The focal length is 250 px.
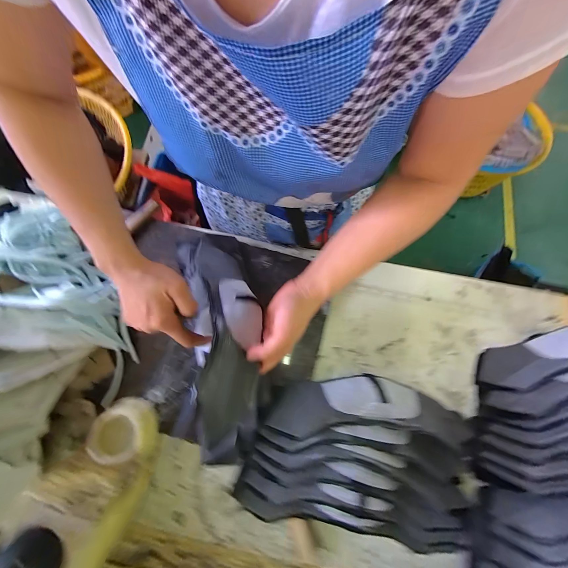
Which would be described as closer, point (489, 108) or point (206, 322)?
point (489, 108)

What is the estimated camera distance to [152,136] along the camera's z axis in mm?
1213

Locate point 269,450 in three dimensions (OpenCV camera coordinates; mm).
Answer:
(-21, 243, 361)

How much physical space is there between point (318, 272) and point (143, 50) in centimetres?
24.8

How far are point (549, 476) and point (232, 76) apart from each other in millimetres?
590

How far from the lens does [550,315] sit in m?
0.474

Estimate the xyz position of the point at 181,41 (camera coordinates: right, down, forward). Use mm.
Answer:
(-68, -161, 165)

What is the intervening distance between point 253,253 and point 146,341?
0.809 ft

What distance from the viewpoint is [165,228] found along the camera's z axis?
1.568 feet

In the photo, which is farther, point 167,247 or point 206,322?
point 167,247

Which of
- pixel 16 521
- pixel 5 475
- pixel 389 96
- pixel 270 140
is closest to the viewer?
pixel 389 96

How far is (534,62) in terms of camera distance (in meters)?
0.151

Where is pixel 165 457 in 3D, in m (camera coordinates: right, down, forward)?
(-0.195, 0.288, 0.409)

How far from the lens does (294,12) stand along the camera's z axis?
140 millimetres

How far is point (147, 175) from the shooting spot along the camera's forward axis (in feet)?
2.788

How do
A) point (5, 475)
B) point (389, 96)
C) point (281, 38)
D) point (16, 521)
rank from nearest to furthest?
1. point (281, 38)
2. point (389, 96)
3. point (16, 521)
4. point (5, 475)

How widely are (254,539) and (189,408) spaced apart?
228 mm

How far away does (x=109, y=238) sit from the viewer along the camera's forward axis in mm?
285

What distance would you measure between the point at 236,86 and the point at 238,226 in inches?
10.77

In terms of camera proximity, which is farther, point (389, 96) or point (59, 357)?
point (59, 357)

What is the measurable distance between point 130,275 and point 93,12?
22.1cm

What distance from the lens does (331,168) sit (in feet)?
0.708

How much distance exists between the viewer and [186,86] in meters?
0.182
